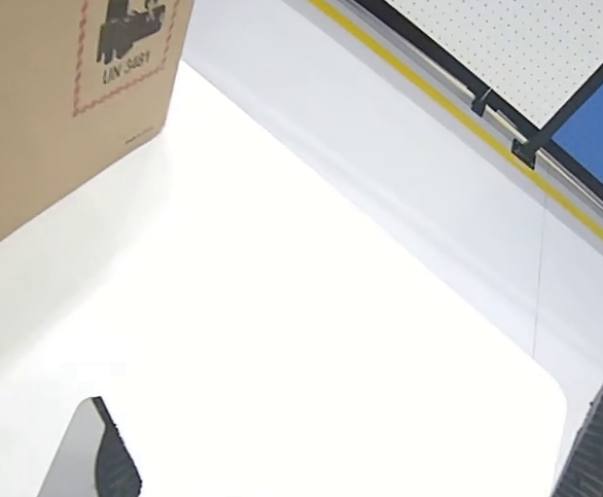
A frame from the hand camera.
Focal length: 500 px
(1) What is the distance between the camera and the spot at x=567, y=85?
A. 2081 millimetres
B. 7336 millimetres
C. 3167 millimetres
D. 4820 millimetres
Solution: A.
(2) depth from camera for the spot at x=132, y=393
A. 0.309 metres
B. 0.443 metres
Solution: A.
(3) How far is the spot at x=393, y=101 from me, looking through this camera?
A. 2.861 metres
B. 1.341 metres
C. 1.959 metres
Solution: C.
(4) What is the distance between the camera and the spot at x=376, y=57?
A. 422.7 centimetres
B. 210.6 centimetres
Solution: B.
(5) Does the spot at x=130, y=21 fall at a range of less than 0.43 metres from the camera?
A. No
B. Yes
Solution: B.
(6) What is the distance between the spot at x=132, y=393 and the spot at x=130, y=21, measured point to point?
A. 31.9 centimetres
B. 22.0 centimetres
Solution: B.
